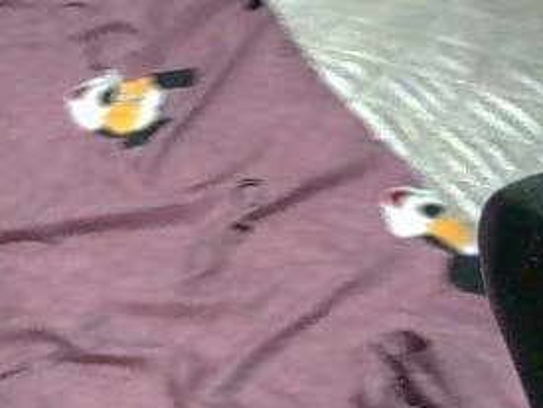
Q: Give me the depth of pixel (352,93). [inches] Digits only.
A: 33.9
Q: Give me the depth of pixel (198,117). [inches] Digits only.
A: 29.7
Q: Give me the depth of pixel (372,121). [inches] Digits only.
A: 32.2
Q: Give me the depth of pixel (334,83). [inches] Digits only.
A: 34.4
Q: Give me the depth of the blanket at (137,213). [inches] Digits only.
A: 24.8
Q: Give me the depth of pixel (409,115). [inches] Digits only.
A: 32.8
